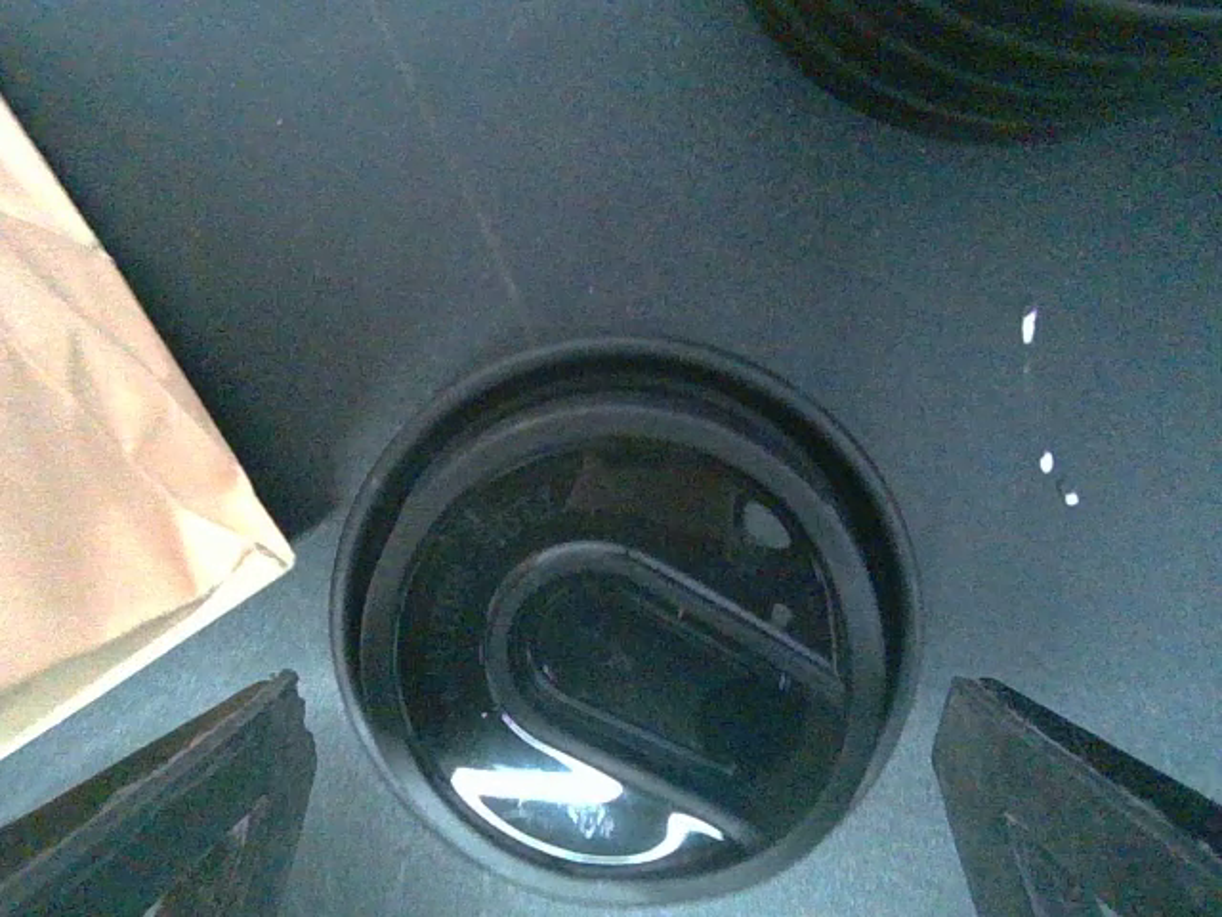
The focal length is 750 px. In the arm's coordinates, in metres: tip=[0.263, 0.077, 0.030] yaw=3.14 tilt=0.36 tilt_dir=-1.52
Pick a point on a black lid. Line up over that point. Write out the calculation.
Black lid: at (621, 621)
Going straight down, the gripper lands at: (625, 703)
Gap right in the picture ~ 0.000 m
Gap up in the picture ~ 0.012 m
Picture right, in the arm's axes = (cos(yaw), sin(yaw)) = (cos(3.14), sin(3.14)) = (-1.000, 0.002)
Picture up, in the arm's axes = (-sin(yaw), cos(yaw)) = (-0.002, -1.000)
Move = gap right * picture right + gap up * picture up = 0.000 * (-1.000, 0.002) + 0.012 * (-0.002, -1.000) = (0.000, -0.012) m
Target = tip + move = (0.263, 0.077) + (0.000, -0.012) = (0.263, 0.065) m
Length of the move = sqrt(0.000**2 + (-0.012)**2) = 0.012 m
Lined up before moving (within 0.02 m)? 0.012 < 0.02, so yes
